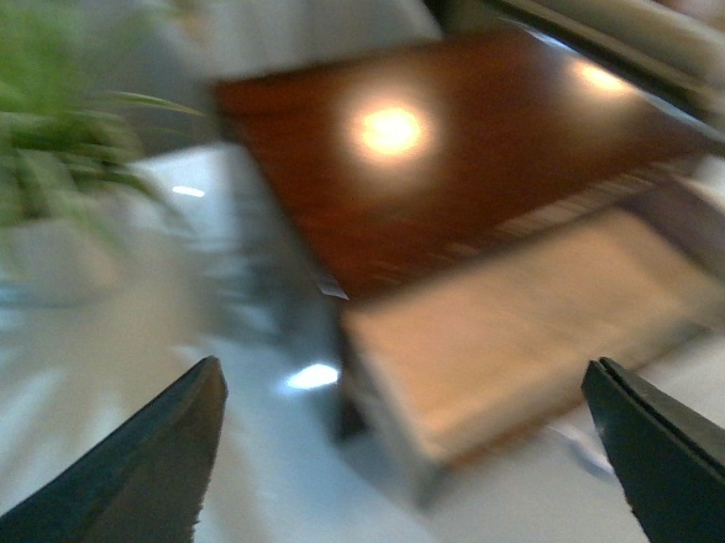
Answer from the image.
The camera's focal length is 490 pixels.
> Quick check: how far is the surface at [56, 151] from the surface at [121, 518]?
16.0 inches
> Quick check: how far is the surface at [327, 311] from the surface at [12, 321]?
15.1 inches
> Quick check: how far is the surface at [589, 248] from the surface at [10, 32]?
18.9 inches
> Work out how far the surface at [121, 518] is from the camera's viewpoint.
2.5 inches
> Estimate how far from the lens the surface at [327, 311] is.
10.6 inches
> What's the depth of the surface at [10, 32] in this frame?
14.5 inches
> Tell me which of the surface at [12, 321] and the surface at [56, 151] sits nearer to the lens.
the surface at [56, 151]
